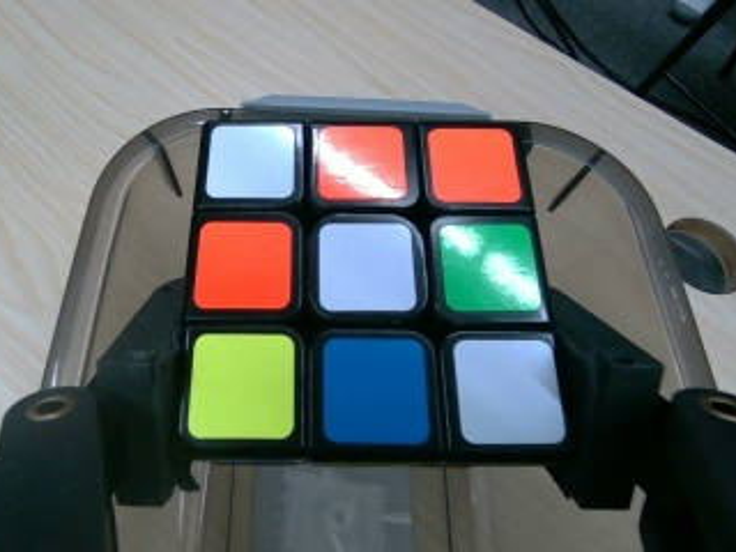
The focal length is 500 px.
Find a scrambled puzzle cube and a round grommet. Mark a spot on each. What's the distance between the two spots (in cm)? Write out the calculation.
Scrambled puzzle cube: at (371, 284), depth ≈ 8.0 cm
Round grommet: at (702, 254), depth ≈ 30.7 cm
Offset across the image ≈ 23.5 cm
Depth offset = 30.7 − 8.0 = 22.7 cm
Distance = √(offset across the image² + depth offset²) = √(23.5² + 22.7²) = 32.7 cm
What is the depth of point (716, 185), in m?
0.310
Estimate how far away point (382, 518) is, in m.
0.225
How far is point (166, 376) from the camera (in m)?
0.072
